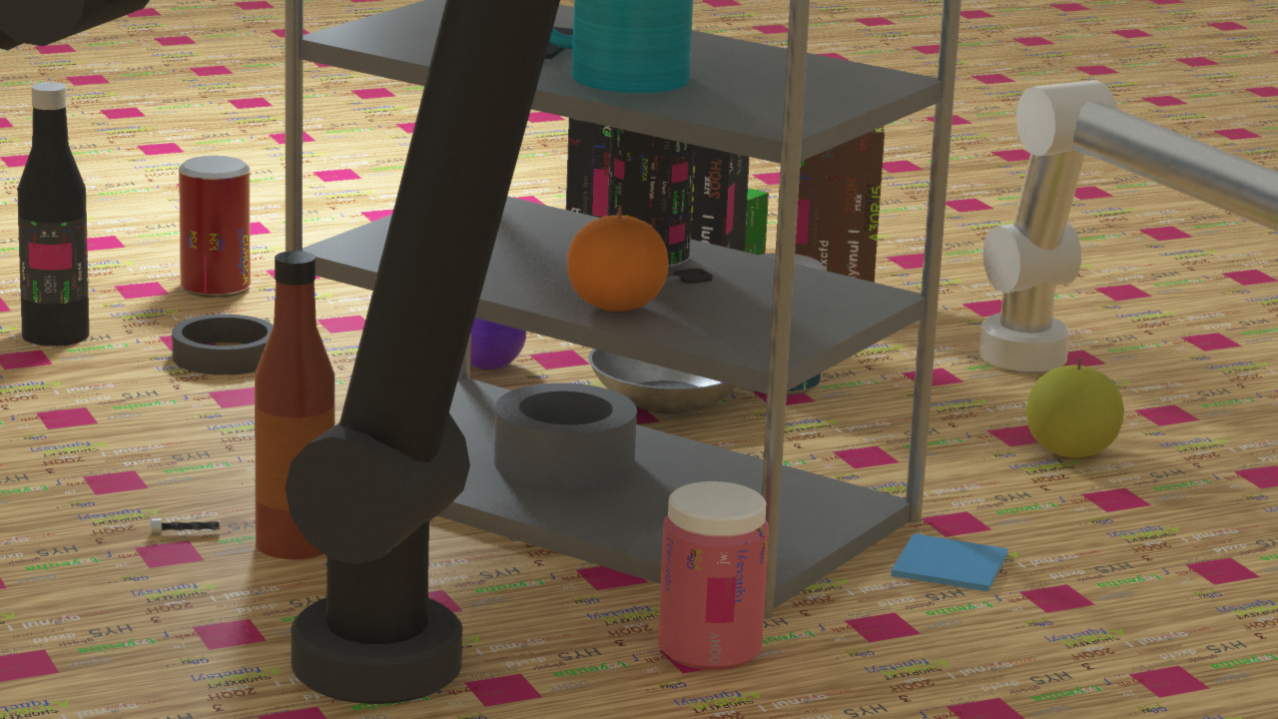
the jar at <713, 575> camera distance: 2.1 metres
the bottle at <52, 229> distance to camera: 2.7 metres
depth of point <653, 502>: 2.4 metres
lens-to-point <517, 425> distance: 2.4 metres
